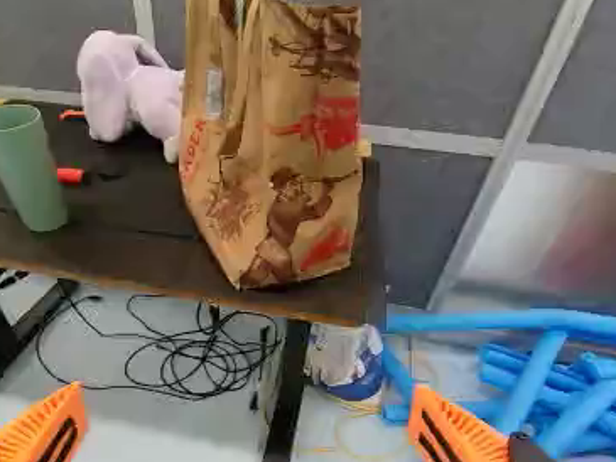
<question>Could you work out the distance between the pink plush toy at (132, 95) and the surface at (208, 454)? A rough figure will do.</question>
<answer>Somewhere around 34 inches.</answer>
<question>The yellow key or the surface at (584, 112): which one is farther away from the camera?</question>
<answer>I can't see the yellow key here.</answer>
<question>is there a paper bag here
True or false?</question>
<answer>true</answer>
